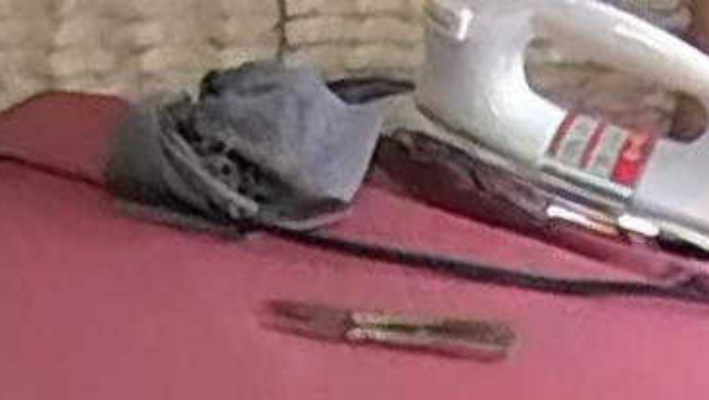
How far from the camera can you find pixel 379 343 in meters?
0.616

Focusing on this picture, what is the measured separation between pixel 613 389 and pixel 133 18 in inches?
15.61

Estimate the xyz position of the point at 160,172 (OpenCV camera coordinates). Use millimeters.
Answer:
(-84, -12, 677)

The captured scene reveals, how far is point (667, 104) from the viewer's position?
3.332 feet

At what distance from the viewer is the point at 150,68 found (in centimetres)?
90.6

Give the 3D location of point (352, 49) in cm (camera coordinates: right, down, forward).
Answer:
(-0.1, -9.0, 92.4)

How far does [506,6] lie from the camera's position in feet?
2.482

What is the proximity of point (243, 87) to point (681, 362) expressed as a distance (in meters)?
0.229

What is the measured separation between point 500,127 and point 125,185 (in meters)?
0.202

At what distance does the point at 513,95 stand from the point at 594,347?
0.177 metres

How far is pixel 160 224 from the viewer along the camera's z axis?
664 millimetres

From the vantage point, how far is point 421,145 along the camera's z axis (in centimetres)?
82.8

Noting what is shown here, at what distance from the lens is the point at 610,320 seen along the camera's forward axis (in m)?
0.658

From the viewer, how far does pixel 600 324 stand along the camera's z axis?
65.5 centimetres

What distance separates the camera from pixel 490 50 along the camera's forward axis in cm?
75.6

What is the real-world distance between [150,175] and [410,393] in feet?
0.519

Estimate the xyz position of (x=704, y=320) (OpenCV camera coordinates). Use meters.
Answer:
(0.156, 0.053, 0.665)
